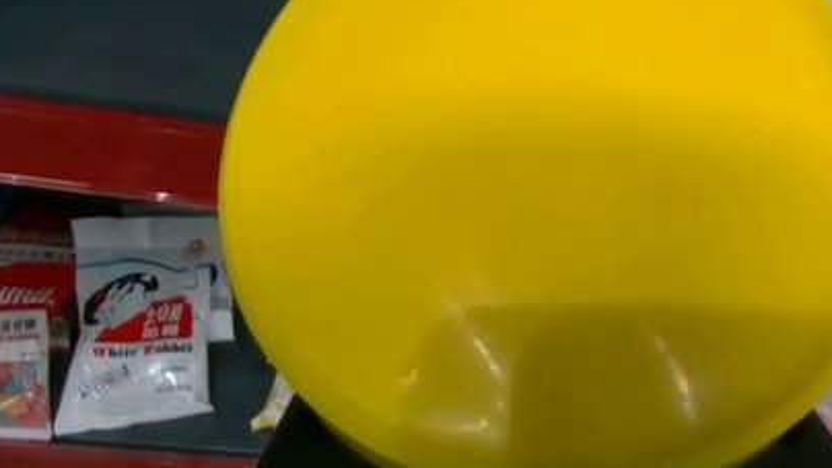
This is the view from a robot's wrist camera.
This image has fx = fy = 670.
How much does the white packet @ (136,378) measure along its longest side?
175 mm

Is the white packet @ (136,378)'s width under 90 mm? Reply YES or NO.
NO

